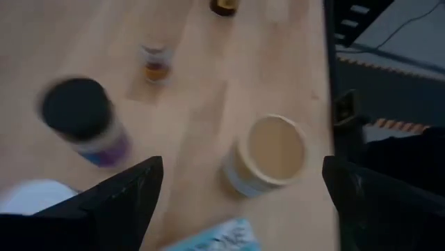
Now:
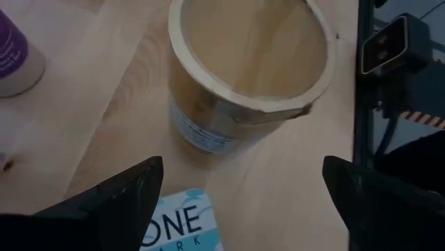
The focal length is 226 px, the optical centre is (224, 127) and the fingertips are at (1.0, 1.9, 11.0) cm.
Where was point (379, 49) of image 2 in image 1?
[342, 109]
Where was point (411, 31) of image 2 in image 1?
[357, 102]
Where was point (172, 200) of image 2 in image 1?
[228, 225]
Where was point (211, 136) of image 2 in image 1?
[248, 187]
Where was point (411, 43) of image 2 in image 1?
[358, 109]
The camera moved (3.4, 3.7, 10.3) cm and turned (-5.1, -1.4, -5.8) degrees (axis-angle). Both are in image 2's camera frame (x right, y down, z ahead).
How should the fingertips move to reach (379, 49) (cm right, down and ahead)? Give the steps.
Same point in image 1: (342, 109)
Lens distortion: small
With the camera's turn undone = (342, 109) rotated by (5.1, 1.4, 5.8) degrees = (352, 101)
Disparity in y = 101 - 49 = 52 px
Pixels from centre = 101 - 127 = -26 px
Depth = (focal length * move down - pixels from centre * move ahead) / disparity = (226 * 3.7 - (-26) * 10.3) / 52 = (836.2 - (-267.8)) / 52 = 1104 / 52 = 21.2 cm
Right of the camera ≈ 14.9 cm
Down from the camera ≈ -7.4 cm
From the fingertips = (right, down, depth) - fingertips = (14.9, -7.4, 21.2) - (1.0, 1.9, 11.0) = (13.9, -9.3, 10.2) cm
Is that point where the fingertips would close? no
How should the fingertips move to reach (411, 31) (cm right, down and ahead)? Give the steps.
Same point in image 1: (357, 102)
Lens distortion: small
With the camera's turn undone = (357, 102) rotated by (5.1, 1.4, 5.8) degrees = (369, 95)
Disparity in y = 95 - 31 = 64 px
Pixels from centre = 95 - 127 = -32 px
Depth = (focal length * move down - pixels from centre * move ahead) / disparity = (226 * 3.7 - (-32) * 10.3) / 64 = (836.2 - (-329.6)) / 64 = 1165.8 / 64 = 18.2 cm
Right of the camera ≈ 15.3 cm
Down from the camera ≈ -7.9 cm
From the fingertips = (right, down, depth) - fingertips = (15.3, -7.9, 18.2) - (1.0, 1.9, 11.0) = (14.3, -9.8, 7.2) cm
Is that point where the fingertips would close? no
